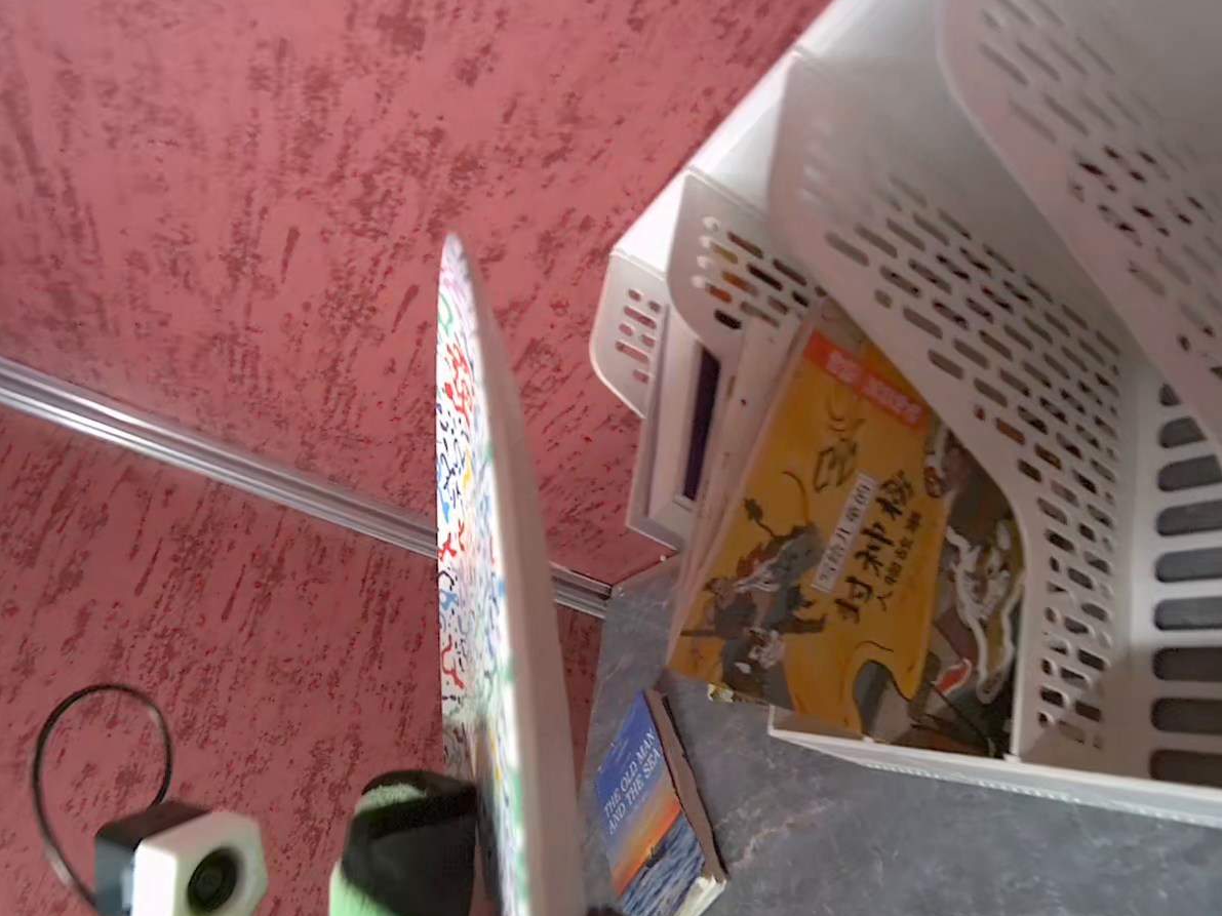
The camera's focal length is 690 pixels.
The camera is 41.2 cm above the tabletop.
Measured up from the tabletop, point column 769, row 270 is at 21.2 cm.
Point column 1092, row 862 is 0.0 cm above the tabletop.
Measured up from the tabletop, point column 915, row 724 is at 7.1 cm.
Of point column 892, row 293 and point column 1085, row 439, point column 1085, row 439 is lower.
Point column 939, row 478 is 12.0 cm above the tabletop.
